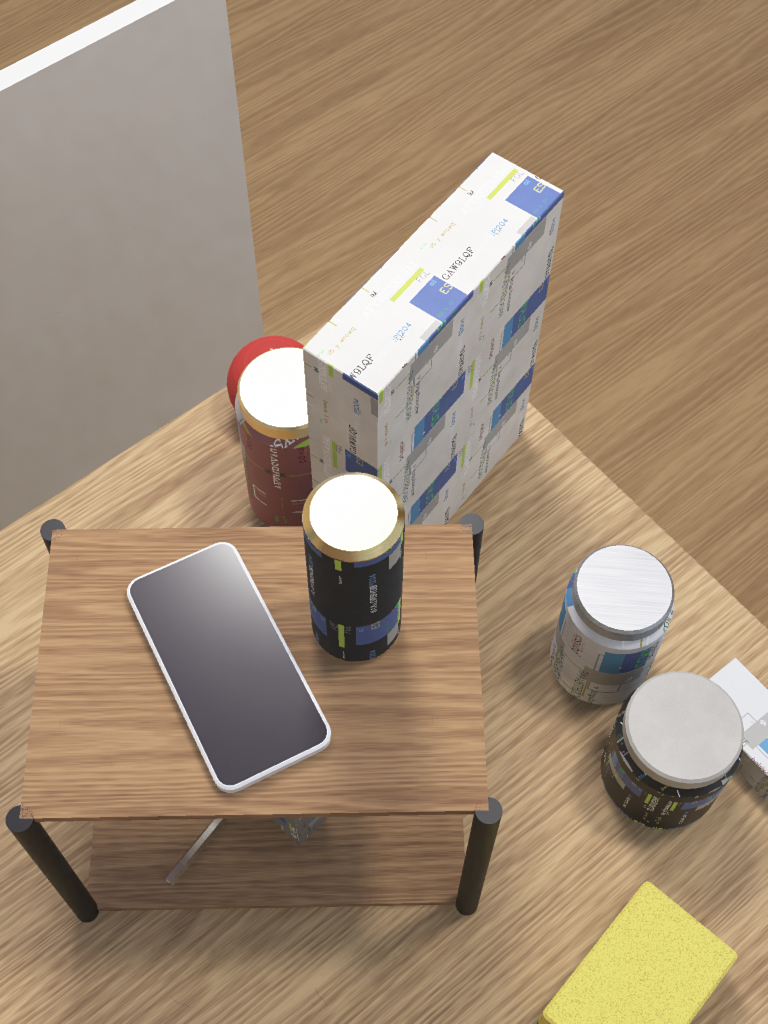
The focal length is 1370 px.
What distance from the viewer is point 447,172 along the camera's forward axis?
2279 mm

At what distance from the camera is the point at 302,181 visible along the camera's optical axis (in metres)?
2.267

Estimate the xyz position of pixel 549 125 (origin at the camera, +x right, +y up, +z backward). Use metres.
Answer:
(0.282, 0.658, -2.334)

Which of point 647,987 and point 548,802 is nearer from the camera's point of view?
point 647,987

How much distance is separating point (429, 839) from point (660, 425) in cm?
119.2

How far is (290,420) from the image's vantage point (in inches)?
37.81

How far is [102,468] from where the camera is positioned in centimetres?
111.6

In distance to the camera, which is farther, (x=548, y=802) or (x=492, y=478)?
(x=492, y=478)

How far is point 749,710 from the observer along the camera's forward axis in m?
0.979

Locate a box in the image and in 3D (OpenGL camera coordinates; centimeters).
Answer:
(438, 347), at (3.4, 10.2, -85.1)

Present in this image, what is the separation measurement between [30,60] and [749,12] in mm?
1735

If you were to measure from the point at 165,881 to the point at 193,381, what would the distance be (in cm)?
77.1

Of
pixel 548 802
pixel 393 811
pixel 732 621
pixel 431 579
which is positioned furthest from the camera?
pixel 732 621

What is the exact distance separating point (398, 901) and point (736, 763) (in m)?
0.247

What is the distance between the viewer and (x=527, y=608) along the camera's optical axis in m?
1.056

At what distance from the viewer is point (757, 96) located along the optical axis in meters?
2.372

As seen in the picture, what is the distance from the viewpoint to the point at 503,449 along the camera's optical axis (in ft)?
3.659

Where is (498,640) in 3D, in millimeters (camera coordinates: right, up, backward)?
(87, -98, -1042)
